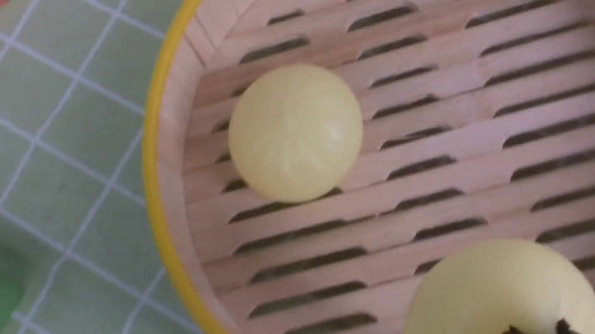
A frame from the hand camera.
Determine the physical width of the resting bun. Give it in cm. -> 5.7 cm
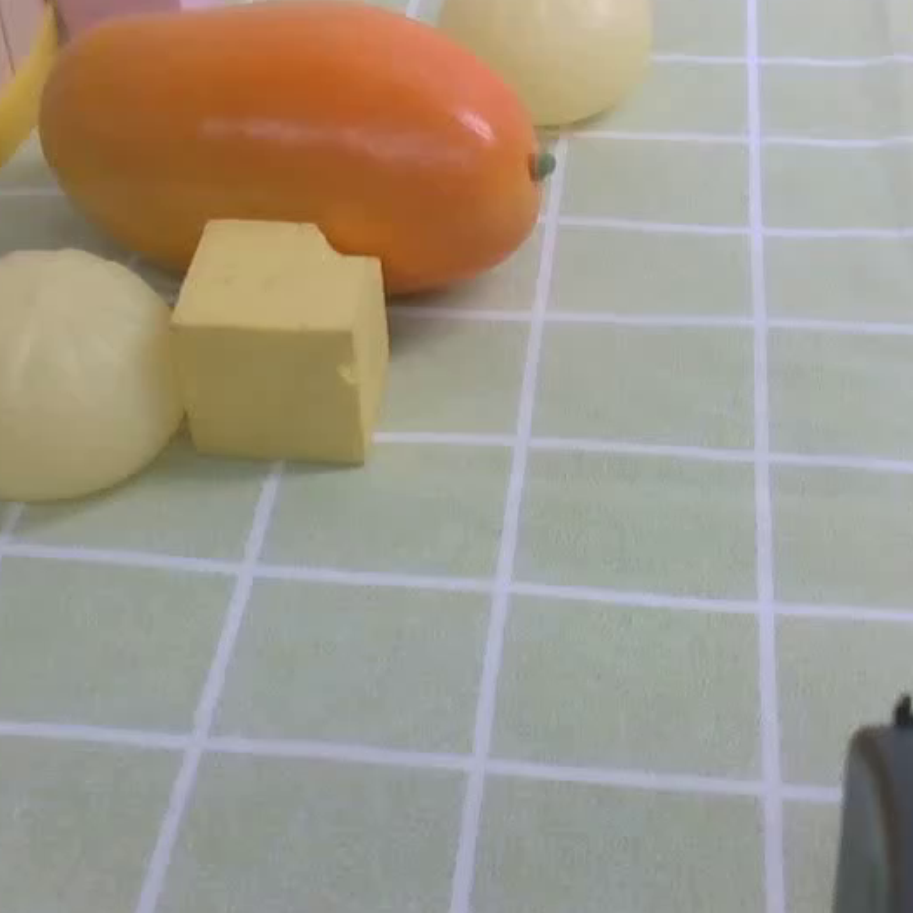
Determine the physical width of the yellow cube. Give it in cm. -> 4.3 cm
